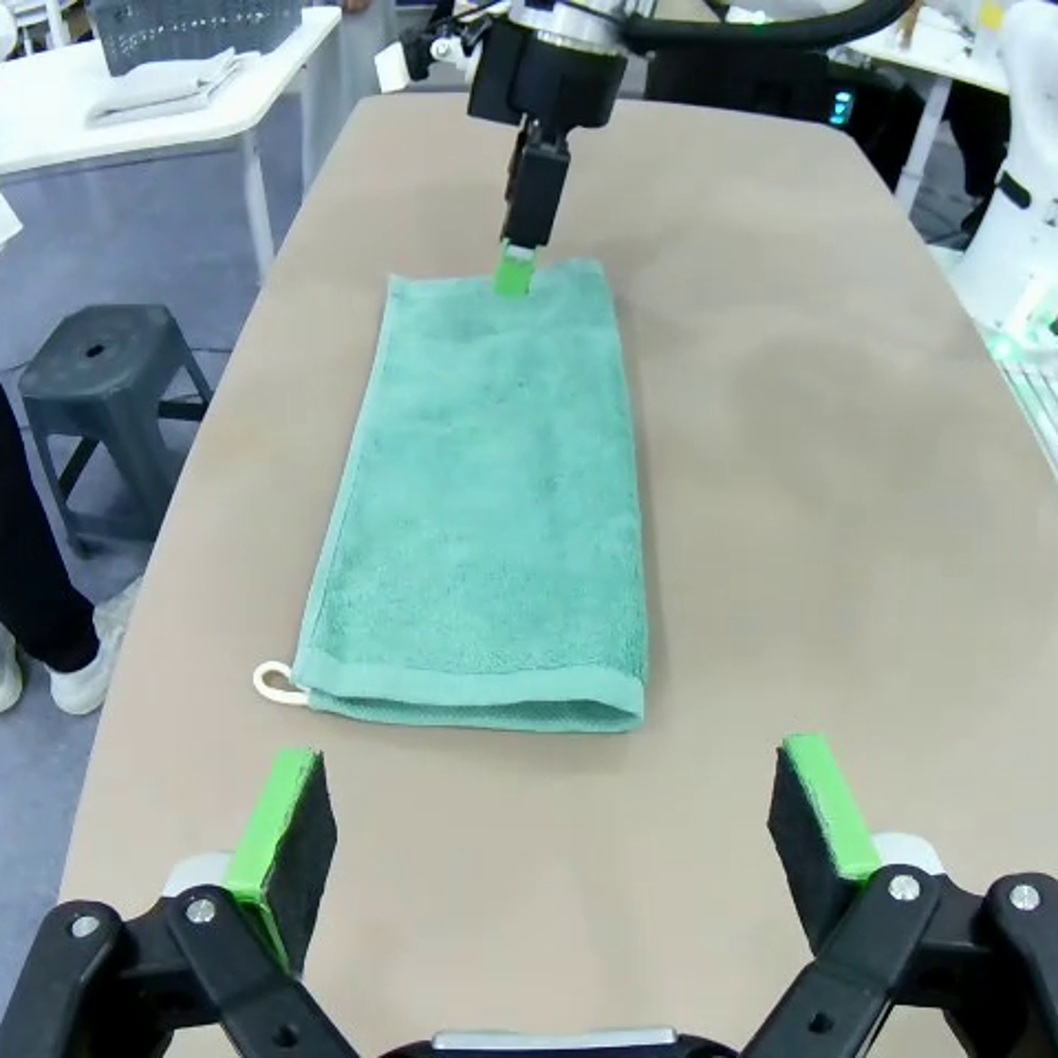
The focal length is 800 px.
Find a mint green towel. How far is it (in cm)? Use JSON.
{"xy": [477, 600], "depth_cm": 41.1}
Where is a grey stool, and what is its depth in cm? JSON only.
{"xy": [95, 384], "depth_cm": 118.9}
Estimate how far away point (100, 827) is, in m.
0.32
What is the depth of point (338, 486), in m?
0.46
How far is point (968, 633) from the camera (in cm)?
42.1
